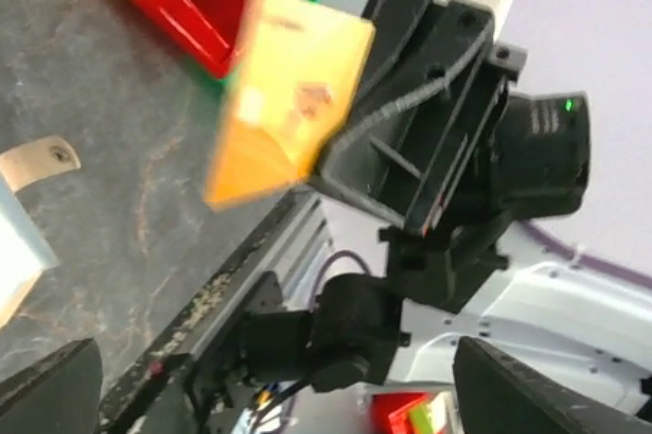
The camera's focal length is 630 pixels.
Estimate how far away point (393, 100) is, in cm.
23.7
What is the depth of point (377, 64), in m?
0.26
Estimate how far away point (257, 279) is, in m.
0.62
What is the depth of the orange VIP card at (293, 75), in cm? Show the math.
Actual size ≈ 5.9 cm
Edges: (258, 195), (315, 4)
Size in the image = sqrt((315 - 258)^2 + (195 - 4)^2) = 199 px
Depth = focal length * actual size / size in the image = 630 * 5.9 / 199 = 18.7 cm
